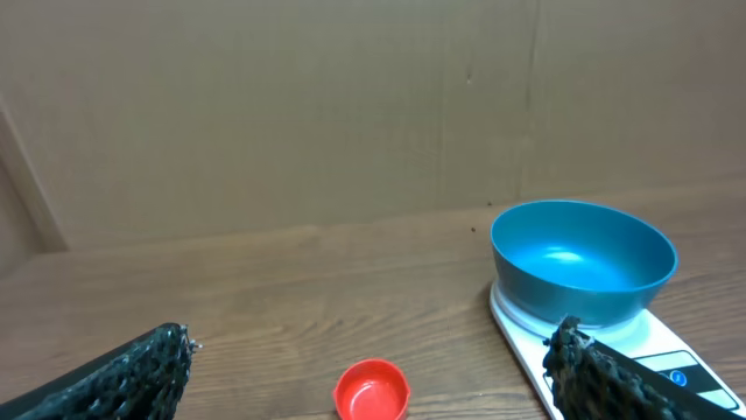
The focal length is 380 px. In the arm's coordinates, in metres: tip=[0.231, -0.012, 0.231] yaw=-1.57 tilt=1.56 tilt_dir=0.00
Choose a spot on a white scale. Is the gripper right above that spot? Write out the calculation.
White scale: pixel (641, 337)
Spot straight below the gripper: below the picture
Error right in the picture ≈ 0.245 m
Error up in the picture ≈ 0.201 m
Picture right, in the arm's axes = (cos(yaw), sin(yaw)) = (cos(-1.57), sin(-1.57)) = (0.001, -1.000)
Picture up, in the arm's axes = (-sin(yaw), cos(yaw)) = (1.000, 0.001)
Move = error right × picture right + error up × picture up = 0.245 × (0.001, -1.000) + 0.201 × (1.000, 0.001) = (0.201, -0.245) m
Target = tip + move = (0.231, -0.012) + (0.201, -0.245) = (0.432, -0.257) m
Length of the move = √(0.201² + (-0.245)²) = 0.317 m
Lined up (within 0.02 m)? 0.317 ≥ 0.02, so no
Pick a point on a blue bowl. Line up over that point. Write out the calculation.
Blue bowl: pixel (586, 261)
Spot straight below the gripper: below the picture
Error right in the picture ≈ 0.235 m
Error up in the picture ≈ 0.297 m
Picture right, in the arm's axes = (cos(yaw), sin(yaw)) = (cos(-1.57), sin(-1.57)) = (0.001, -1.000)
Picture up, in the arm's axes = (-sin(yaw), cos(yaw)) = (1.000, 0.001)
Move = error right × picture right + error up × picture up = 0.235 × (0.001, -1.000) + 0.297 × (1.000, 0.001) = (0.297, -0.235) m
Target = tip + move = (0.231, -0.012) + (0.297, -0.235) = (0.528, -0.247) m
Length of the move = √(0.297² + (-0.235)²) = 0.379 m
Already lined up (within 0.02 m)? 0.379 ≥ 0.02, so no
